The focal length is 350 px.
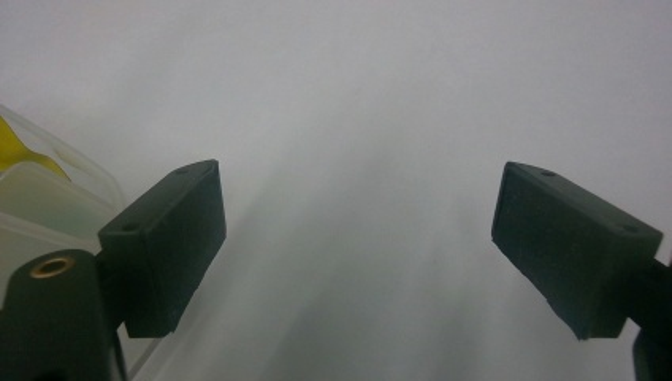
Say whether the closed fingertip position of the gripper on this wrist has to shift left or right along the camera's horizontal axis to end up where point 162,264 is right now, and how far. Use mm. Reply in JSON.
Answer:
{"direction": "left", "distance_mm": 41}

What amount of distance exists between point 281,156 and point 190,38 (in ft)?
0.427

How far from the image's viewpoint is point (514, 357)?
10.8cm

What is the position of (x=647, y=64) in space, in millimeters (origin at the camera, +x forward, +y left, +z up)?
(157, -143, 58)

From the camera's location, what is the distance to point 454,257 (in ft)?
0.418

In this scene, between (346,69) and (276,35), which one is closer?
(346,69)

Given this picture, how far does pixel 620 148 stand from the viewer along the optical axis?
0.138 meters

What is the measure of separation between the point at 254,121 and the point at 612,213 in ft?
0.507

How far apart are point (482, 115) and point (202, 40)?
0.184m

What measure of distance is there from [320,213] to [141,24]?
0.218 meters

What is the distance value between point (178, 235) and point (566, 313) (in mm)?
89

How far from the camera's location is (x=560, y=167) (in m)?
0.138

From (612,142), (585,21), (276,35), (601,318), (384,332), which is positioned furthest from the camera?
(276,35)

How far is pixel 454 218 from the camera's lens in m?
0.135

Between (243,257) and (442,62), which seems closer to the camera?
(243,257)

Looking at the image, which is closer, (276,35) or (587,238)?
(587,238)

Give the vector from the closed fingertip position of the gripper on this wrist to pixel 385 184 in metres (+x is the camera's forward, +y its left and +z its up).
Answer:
(0.040, -0.017, -0.002)

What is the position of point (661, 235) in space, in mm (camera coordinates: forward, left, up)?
(64, -61, -8)

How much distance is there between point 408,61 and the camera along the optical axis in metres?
0.184

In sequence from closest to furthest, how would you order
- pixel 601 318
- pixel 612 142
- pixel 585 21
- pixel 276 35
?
pixel 601 318
pixel 612 142
pixel 585 21
pixel 276 35

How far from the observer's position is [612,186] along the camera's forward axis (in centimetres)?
13.0

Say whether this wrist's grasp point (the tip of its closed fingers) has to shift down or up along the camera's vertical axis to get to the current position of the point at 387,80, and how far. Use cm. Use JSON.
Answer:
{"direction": "up", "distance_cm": 5.3}

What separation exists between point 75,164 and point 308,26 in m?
0.156

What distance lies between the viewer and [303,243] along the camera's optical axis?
141 mm

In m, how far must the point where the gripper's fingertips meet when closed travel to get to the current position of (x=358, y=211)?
0.039

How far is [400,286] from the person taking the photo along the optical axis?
0.125 metres

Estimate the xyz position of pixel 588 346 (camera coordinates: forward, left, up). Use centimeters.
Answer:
(10.6, -7.8, -4.8)
